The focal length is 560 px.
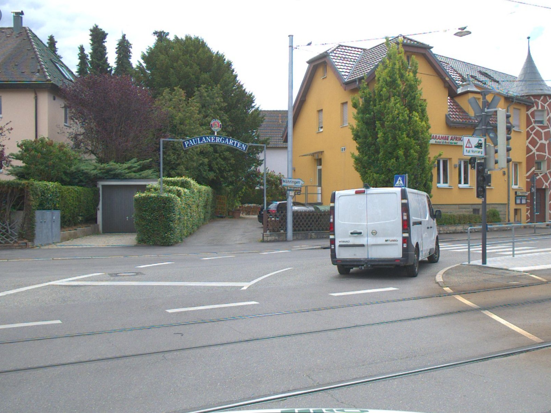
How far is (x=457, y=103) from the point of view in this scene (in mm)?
33078

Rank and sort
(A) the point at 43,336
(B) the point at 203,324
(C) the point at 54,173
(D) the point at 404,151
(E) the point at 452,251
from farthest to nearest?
(D) the point at 404,151 > (C) the point at 54,173 > (E) the point at 452,251 > (B) the point at 203,324 > (A) the point at 43,336

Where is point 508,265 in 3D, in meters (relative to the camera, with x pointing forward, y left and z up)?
(13.53, -5.75, -1.39)

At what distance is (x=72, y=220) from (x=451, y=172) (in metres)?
20.6

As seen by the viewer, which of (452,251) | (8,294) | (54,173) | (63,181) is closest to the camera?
(8,294)

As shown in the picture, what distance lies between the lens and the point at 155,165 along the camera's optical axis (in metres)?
31.6

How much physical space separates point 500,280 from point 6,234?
53.4 ft

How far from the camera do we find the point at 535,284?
35.7ft

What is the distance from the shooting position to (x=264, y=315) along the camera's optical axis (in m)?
8.05

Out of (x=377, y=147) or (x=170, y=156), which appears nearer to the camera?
(x=377, y=147)

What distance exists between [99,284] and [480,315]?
7.74 m

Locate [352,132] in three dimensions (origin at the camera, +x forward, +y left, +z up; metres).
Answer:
(28.24, -3.94, 3.59)

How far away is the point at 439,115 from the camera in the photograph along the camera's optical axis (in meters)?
31.3

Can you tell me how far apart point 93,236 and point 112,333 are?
18.8m

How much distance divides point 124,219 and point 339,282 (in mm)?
17516

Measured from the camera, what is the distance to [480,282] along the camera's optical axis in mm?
11242

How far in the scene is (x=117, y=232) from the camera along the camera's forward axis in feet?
88.1

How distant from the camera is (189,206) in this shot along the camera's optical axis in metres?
26.0

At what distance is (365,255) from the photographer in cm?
1188

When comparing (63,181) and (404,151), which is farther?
(404,151)

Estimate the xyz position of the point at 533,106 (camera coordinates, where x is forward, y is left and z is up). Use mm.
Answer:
(35022, -16563, 6081)

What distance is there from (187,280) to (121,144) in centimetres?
1852

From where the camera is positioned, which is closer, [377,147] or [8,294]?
[8,294]
